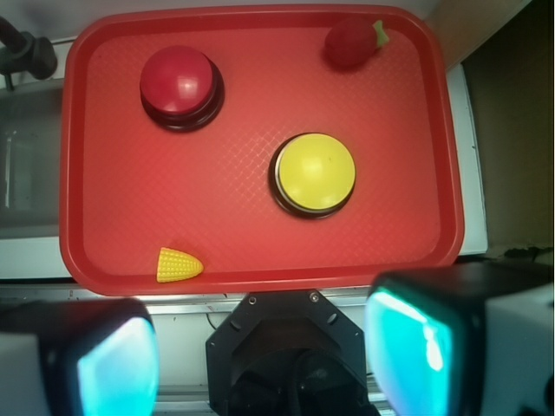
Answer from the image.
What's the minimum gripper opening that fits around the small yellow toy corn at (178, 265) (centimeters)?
About 2.9 cm.

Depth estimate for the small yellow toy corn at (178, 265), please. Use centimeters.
About 27.3 cm.

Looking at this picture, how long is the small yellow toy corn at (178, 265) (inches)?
About 1.7 in.

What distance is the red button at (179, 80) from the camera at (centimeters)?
About 27.1 cm.

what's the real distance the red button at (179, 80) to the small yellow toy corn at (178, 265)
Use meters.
About 0.178 m.

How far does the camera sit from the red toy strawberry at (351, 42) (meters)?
About 0.288 m.

